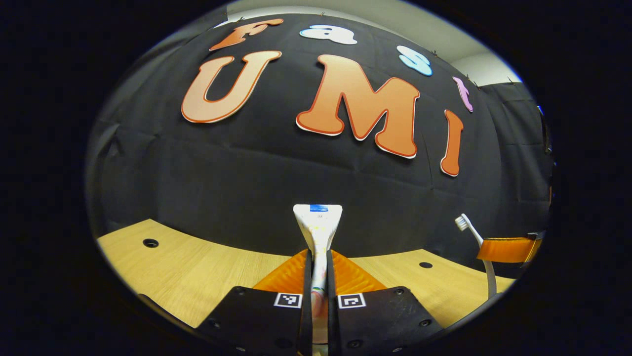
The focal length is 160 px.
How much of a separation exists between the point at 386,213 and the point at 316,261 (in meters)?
0.41

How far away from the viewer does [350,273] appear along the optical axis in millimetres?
89

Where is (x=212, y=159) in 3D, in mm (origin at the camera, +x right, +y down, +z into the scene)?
(-276, -64, 351)

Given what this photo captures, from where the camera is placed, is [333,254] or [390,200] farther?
[390,200]

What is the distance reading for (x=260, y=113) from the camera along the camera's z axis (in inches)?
13.89

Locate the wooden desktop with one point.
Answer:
(197, 271)

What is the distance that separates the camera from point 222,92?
323 millimetres

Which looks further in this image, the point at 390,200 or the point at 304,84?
the point at 390,200

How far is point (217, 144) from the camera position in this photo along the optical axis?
0.35 m

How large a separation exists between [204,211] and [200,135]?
24.4cm

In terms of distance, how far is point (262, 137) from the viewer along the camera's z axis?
36.3 centimetres

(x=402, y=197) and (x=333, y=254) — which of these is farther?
(x=402, y=197)

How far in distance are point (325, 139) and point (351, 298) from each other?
38.0 centimetres

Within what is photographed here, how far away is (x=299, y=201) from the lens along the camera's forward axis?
0.41 meters

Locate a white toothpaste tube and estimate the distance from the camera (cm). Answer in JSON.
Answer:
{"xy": [318, 227], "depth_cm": 14.3}

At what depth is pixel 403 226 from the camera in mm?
479

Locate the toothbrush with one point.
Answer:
(466, 222)

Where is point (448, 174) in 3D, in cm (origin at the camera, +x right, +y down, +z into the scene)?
(54.5, -3.2, 48.0)

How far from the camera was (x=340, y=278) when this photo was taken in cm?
8.4

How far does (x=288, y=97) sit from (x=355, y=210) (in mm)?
400
